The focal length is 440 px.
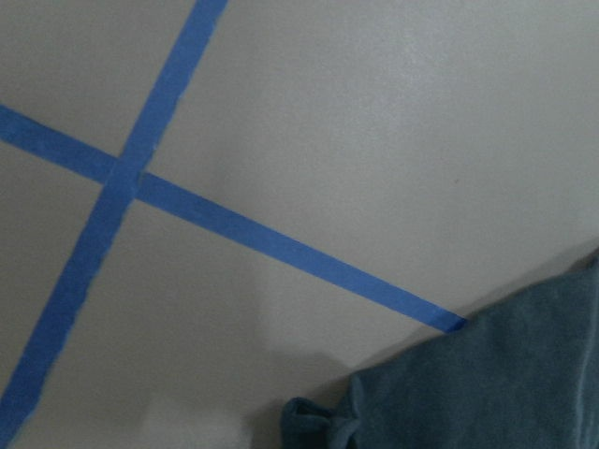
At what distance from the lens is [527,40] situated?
0.796ft

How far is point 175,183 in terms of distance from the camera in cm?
15.5

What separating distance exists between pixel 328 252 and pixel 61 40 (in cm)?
12.1

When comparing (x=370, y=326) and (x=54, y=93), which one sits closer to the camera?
(x=54, y=93)

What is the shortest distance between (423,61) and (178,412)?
18.5cm

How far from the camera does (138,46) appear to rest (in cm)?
15.1

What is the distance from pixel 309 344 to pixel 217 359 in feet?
0.123

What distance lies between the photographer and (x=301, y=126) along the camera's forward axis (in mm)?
178

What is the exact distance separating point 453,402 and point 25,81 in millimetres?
204

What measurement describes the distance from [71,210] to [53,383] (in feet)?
0.178

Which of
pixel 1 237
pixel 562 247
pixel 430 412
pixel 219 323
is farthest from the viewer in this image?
pixel 562 247

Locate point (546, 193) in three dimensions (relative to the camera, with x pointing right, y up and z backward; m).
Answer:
(0.137, 0.019, -0.242)

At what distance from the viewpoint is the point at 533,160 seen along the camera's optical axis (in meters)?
0.239

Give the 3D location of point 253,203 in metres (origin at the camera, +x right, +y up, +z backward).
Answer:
(-0.018, 0.009, -0.167)

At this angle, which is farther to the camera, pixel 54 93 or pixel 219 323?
pixel 219 323

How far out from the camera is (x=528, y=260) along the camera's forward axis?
23.3 centimetres

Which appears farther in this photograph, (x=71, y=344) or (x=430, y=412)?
(x=430, y=412)

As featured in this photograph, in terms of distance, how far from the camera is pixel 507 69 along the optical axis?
9.21 inches

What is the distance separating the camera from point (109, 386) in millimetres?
143

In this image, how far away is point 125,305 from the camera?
0.146 meters

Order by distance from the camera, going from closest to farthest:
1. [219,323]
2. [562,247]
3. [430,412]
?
[219,323] → [430,412] → [562,247]

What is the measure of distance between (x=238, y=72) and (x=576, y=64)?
0.216 m

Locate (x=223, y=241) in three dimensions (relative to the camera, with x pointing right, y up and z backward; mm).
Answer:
(-28, -5, -162)
